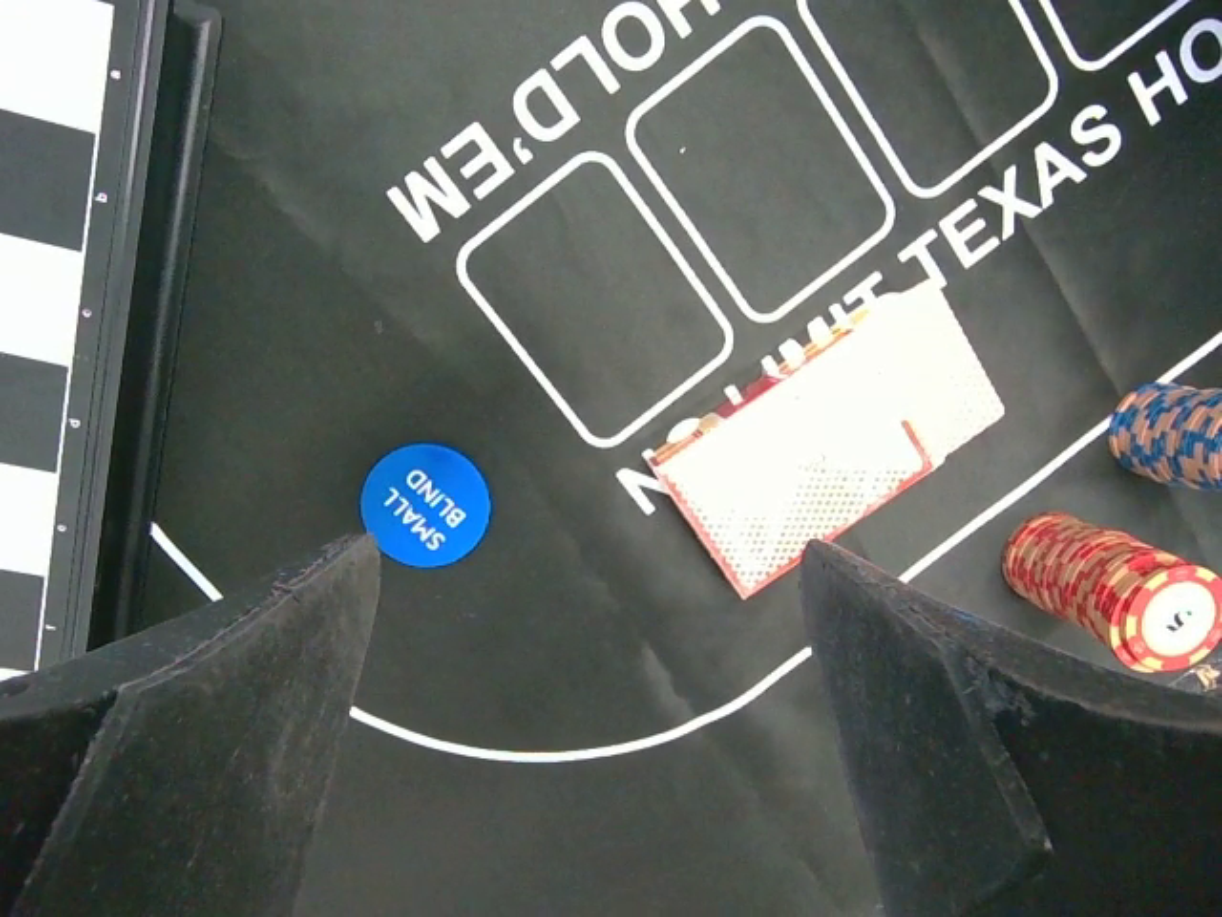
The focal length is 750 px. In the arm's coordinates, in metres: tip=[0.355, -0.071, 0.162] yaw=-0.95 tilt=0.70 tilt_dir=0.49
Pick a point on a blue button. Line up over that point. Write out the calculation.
Blue button: at (426, 501)
Spot straight below the gripper: (549, 445)
Error right in the picture ≈ -0.048 m
Error up in the picture ≈ -0.021 m
Picture right, in the arm's axes = (cos(yaw), sin(yaw)) = (cos(-0.95), sin(-0.95)) = (0.582, -0.813)
Picture up, in the arm's axes = (-sin(yaw), cos(yaw)) = (0.813, 0.582)
Move = error right * picture right + error up * picture up = -0.048 * (0.582, -0.813) + (-0.021) * (0.813, 0.582) = (-0.045, 0.027) m
New position = tip + move = (0.355, -0.071) + (-0.045, 0.027) = (0.310, -0.044) m
Length of the move = sqrt((-0.045)^2 + 0.027^2) = 0.052 m
Already lined up (within 0.02 m)? 0.052 >= 0.02, so no
